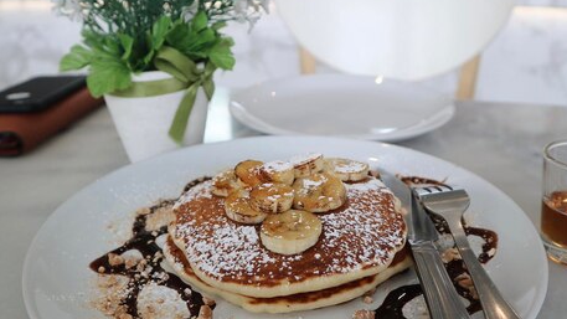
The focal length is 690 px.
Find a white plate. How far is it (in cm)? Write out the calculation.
Pixel: (341, 108)
Opposite edges: (230, 103), (453, 111)
Size in pixels = √((453 − 230)² + (111 − 103)²) = 223 px
True size ≈ 19.9 cm
Distance from the camera = focal length × true size ÷ size in pixels = 690 × 19.9 ÷ 223 = 61.6 cm
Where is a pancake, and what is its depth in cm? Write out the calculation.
Pixel: (284, 301)
Opposite edges: (165, 261), (406, 268)
Size in pixels = √((406 − 165)² + (268 − 261)²) = 241 px
True size ≈ 12.9 cm
Distance from the camera = focal length × true size ÷ size in pixels = 690 × 12.9 ÷ 241 = 36.9 cm
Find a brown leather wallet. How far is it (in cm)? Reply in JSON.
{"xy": [11, 128], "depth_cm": 55.1}
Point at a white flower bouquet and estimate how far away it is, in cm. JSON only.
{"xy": [153, 13], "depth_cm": 48.5}
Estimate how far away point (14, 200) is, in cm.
48.8
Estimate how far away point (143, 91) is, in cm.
49.4
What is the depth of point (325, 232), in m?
0.40
